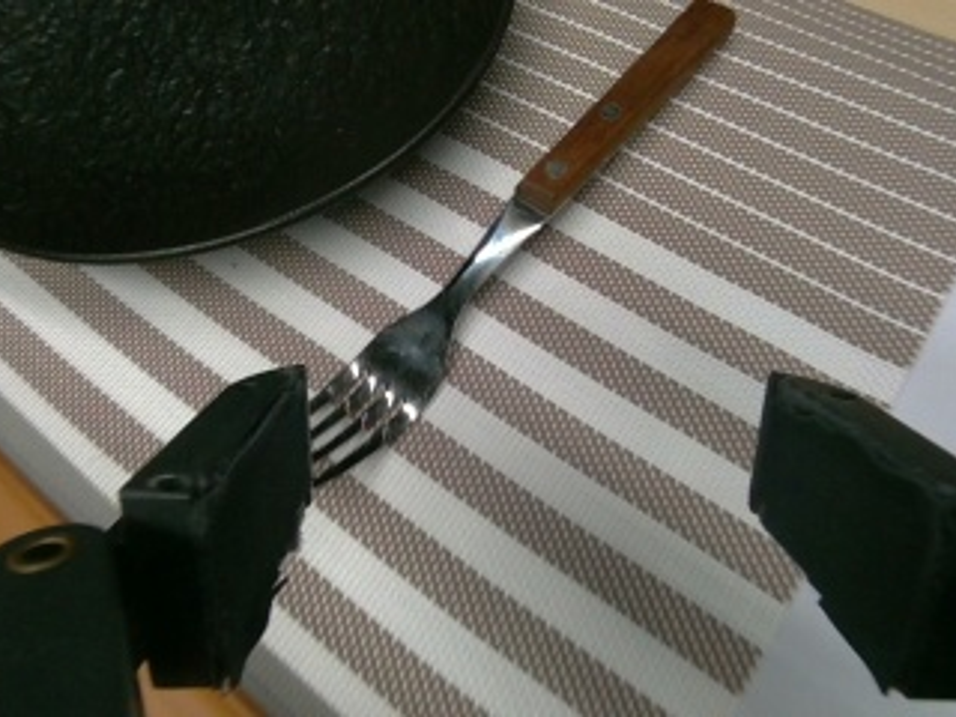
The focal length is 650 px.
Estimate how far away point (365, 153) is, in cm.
18.0
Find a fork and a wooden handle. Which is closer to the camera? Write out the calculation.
Fork: pixel (368, 401), depth ≈ 17.2 cm
Wooden handle: pixel (661, 73), depth ≈ 19.9 cm
Compare the depths: 17.2 < 19.9
Closer to the camera: fork
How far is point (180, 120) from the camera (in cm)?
20.8
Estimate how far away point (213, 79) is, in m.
0.22
